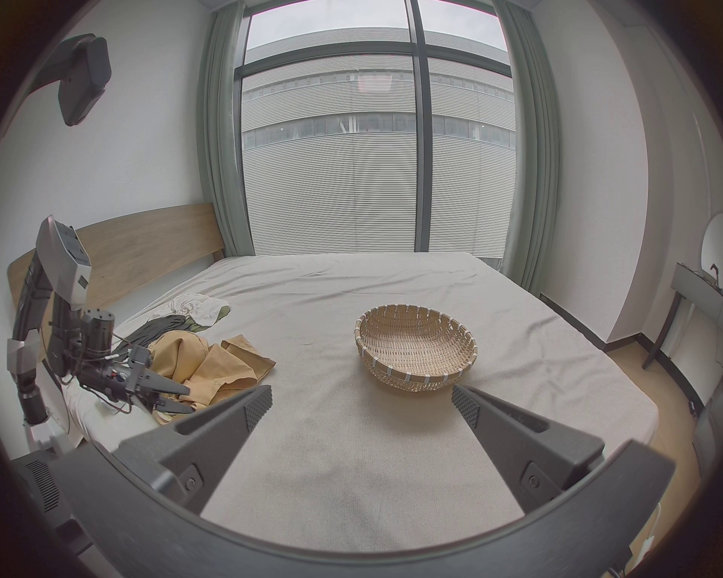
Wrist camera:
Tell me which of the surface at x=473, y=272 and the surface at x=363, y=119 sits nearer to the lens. The closer one is the surface at x=473, y=272.
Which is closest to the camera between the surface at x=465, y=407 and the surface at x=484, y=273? The surface at x=465, y=407 is closest.
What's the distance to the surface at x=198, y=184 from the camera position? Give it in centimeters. Its depth is about 115.0 cm.
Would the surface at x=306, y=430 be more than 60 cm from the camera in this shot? No.
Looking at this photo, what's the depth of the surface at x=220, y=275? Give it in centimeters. 104.0 cm, roughly.
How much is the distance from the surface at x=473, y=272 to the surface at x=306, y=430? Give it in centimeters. That's roughly 104.7 cm.
